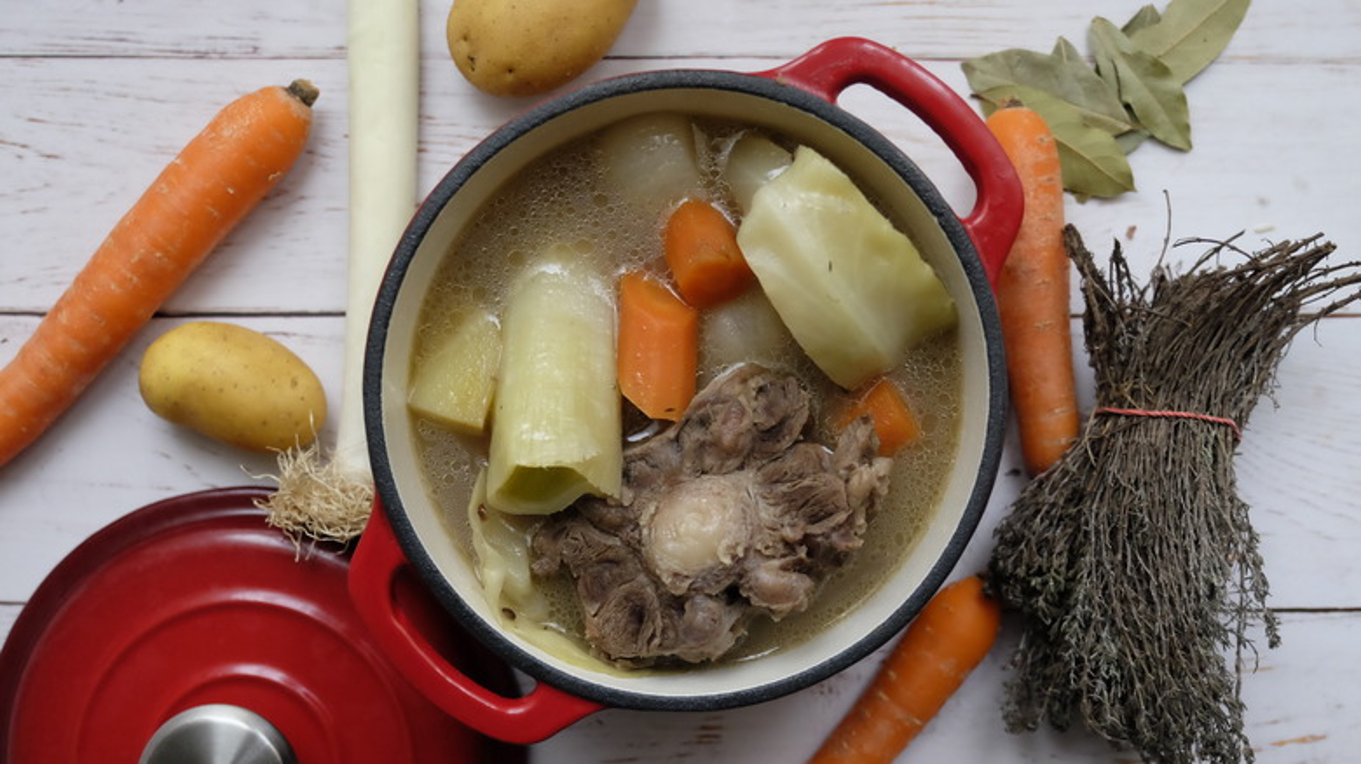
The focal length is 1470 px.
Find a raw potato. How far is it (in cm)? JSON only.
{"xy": [232, 386], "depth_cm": 53.0}
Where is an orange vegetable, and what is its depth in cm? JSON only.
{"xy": [1037, 293], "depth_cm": 54.0}
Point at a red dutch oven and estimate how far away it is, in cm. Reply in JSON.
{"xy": [883, 180], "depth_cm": 48.1}
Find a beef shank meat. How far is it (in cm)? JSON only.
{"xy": [714, 522], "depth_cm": 47.8}
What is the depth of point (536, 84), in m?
0.538
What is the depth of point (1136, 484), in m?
0.514
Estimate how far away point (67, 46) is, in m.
0.569
